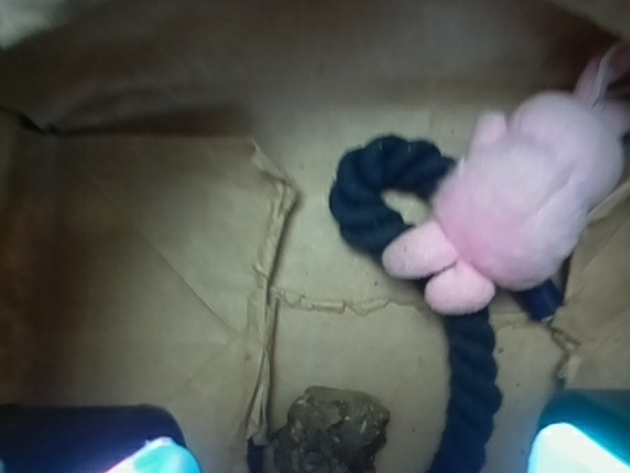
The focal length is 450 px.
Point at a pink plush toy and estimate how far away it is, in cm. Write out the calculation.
Location: (512, 206)
Edge pixels: (473, 136), (585, 216)
Apparent span = √((585 - 473)² + (216 - 136)²) = 138 px
Real span ≈ 3.8 cm
Distance from the camera = focal length · real span / apparent span = 450 · 3.8 / 138 = 12.4 cm
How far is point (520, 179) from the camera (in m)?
0.117
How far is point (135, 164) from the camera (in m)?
0.165
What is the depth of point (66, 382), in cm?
16.4
